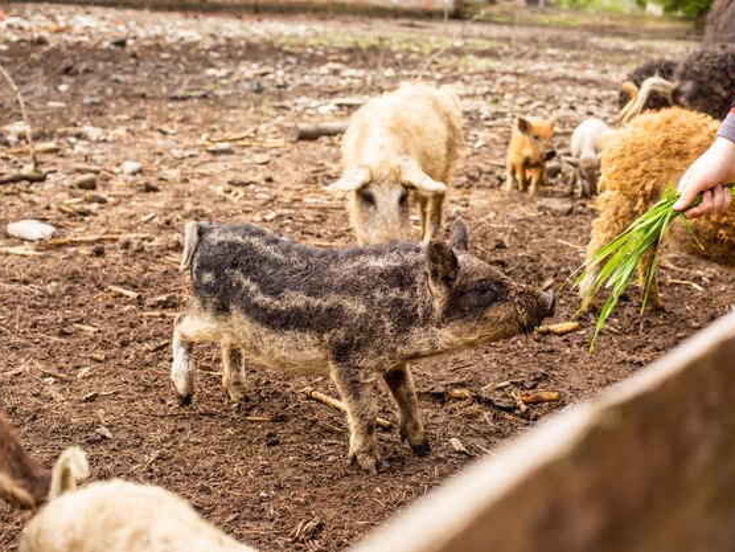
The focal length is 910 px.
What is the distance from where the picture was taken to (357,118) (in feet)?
24.8

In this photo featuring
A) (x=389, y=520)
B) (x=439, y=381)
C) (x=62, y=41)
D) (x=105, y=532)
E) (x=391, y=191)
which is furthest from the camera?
(x=62, y=41)

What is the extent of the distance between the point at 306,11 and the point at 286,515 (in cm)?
1795

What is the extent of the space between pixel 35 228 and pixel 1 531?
3.87 metres

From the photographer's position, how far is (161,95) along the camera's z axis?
11961mm

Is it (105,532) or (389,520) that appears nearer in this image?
(105,532)

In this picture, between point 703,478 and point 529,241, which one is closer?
point 703,478

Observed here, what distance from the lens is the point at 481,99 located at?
1304 cm

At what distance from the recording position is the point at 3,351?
5.35 metres

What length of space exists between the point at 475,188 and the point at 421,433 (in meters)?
5.13

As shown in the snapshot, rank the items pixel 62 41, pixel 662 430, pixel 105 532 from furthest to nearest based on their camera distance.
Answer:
pixel 62 41 → pixel 105 532 → pixel 662 430

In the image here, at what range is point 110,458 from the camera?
4368 mm

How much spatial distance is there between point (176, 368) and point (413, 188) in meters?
2.52

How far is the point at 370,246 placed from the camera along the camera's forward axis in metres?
4.59

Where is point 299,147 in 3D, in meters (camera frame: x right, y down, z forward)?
(-0.77, -1.45, 10.27)

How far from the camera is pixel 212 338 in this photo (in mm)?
4696

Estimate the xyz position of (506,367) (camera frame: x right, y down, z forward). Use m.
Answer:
(0.85, 0.56, 5.59)

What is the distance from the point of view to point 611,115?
12381mm

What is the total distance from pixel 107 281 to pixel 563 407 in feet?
10.8

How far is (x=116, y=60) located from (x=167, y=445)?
33.6 feet

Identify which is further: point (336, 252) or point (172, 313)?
point (172, 313)

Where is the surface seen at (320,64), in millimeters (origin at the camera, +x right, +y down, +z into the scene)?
(-759, -3421, 14713)

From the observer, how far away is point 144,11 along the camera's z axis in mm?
18555
